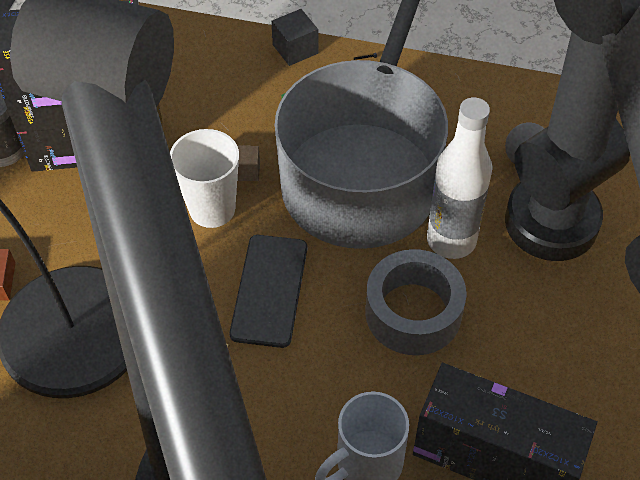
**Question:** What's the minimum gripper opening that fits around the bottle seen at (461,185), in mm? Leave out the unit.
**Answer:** 58

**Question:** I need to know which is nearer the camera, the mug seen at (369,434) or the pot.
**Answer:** mug

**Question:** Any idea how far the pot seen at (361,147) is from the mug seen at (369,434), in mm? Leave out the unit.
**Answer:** 392

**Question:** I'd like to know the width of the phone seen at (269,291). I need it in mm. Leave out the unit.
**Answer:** 70

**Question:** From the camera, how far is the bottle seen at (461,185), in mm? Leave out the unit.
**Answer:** 1097

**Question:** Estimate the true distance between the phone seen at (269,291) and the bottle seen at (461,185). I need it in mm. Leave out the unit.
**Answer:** 254

